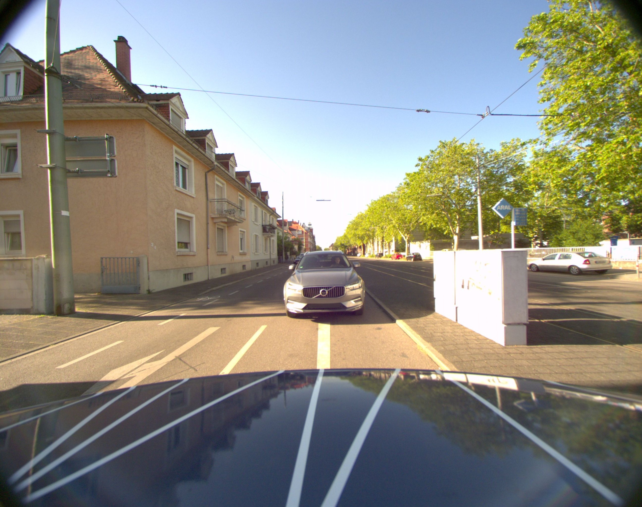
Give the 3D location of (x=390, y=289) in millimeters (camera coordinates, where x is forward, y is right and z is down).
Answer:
(9429, 2845, 1404)

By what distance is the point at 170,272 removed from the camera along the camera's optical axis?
10.6 meters

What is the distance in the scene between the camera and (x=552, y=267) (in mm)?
15056

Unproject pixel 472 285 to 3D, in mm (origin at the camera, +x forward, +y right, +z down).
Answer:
(3831, 2558, 508)

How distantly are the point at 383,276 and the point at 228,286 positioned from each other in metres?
9.20

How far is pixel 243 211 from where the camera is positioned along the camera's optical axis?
17327mm

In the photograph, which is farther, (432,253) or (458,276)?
(432,253)

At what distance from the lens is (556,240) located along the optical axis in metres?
24.7

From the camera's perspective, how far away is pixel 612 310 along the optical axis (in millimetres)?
5474

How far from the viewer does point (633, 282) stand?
36.8ft

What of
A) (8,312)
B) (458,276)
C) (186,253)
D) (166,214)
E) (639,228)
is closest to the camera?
(458,276)

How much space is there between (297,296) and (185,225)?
10282 millimetres

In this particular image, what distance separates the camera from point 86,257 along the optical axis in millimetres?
9232

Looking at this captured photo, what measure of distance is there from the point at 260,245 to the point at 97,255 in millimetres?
16229

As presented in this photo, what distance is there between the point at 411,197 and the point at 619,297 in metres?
23.1

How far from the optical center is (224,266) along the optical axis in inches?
635

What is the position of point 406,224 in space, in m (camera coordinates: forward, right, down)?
(43.51, 16.22, -6.02)

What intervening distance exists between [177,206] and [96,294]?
4.96 m

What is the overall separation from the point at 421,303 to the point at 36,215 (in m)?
15.2

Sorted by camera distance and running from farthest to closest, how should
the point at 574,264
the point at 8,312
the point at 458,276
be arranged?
the point at 574,264 > the point at 8,312 > the point at 458,276

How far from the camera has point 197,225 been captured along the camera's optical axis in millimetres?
13013

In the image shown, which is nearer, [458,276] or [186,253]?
[458,276]

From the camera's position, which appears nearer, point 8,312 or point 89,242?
point 8,312
